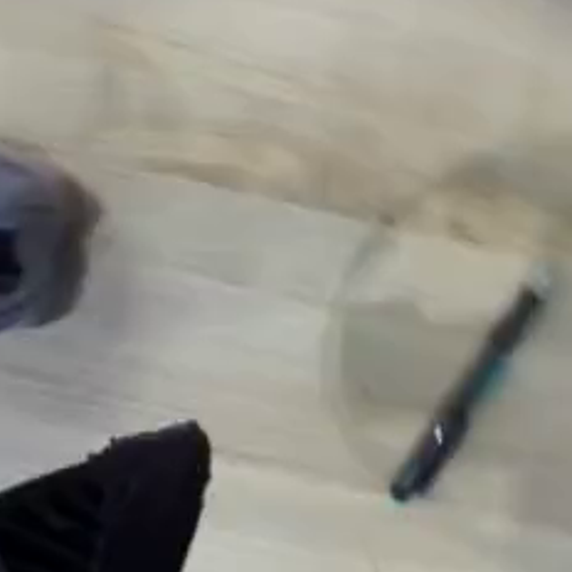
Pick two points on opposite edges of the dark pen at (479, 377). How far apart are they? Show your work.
Actual size ~ 14.2 cm
Edge pixels: (400, 501), (551, 266)
Size in pixels = sqrt((551 - 400)**2 + (501 - 266)**2) = 279 px
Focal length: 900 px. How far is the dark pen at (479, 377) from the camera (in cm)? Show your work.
Depth = focal length * actual size / size in pixels = 900 * 14.2 / 279 = 45.8 cm
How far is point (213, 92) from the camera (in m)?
0.44
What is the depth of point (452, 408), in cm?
46.1
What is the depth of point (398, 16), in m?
0.44
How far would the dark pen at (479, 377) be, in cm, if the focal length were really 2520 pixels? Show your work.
Depth = focal length * actual size / size in pixels = 2520 * 14.2 / 279 = 128.3 cm
